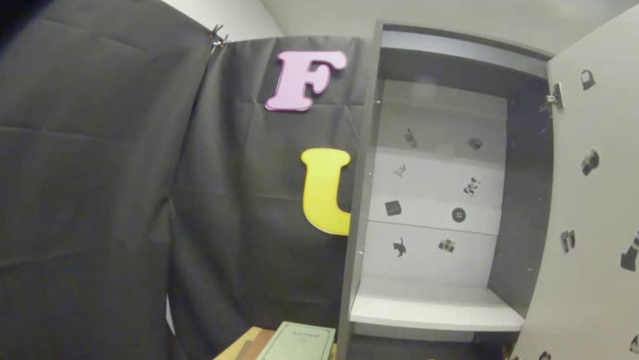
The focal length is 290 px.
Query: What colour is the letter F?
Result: The letter F is pink.
Query: Tell me if the spot at pixel (349, 262) is farther away than the spot at pixel (279, 61).
Result: No
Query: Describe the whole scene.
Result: A tall cabinet stands with its door open, showing a shelf and small dark pictures on its pale back panel and door. To its left, dark cloth hangs with large colourful letters on it. A few book-like items are at the bottom of the view.
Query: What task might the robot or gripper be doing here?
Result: It may be opening, closing or looking into a cabinet, though no action is clearly shown.
Query: Is the pale green book seen at (295, 349) set back farther from the camera than the spot at pixel (554, 154)?
Result: Yes
